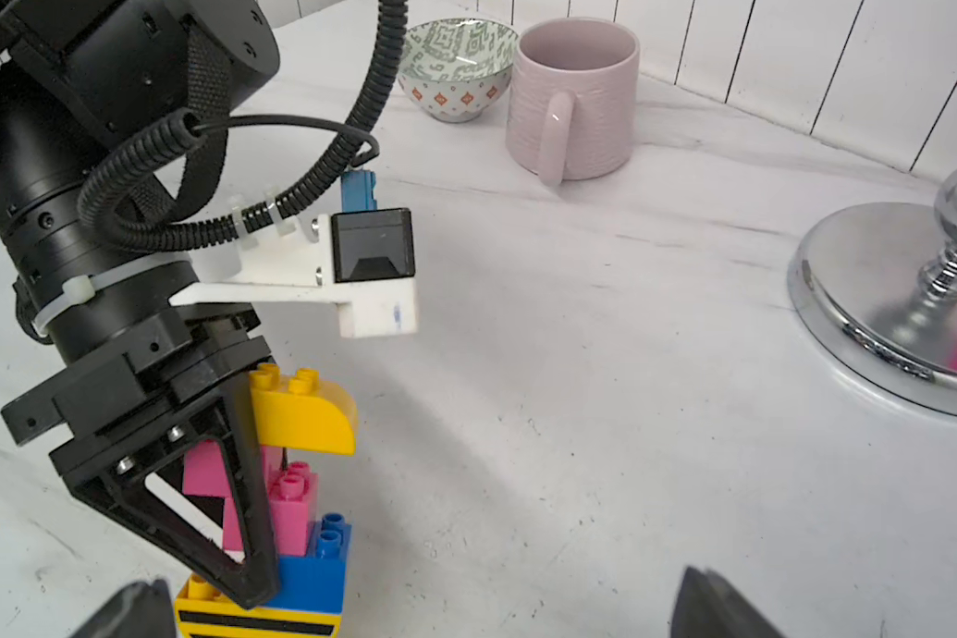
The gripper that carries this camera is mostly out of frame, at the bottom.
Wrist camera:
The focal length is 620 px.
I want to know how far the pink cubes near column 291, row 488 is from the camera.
approx. 24.1cm
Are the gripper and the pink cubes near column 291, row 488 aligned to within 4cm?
no
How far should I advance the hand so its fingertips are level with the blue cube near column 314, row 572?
approx. 10.4cm
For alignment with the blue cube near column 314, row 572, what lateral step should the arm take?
left: 4.2cm
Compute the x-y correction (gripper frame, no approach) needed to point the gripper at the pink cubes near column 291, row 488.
left: 5.0cm; down: 9.3cm
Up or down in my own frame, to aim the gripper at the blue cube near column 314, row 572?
down
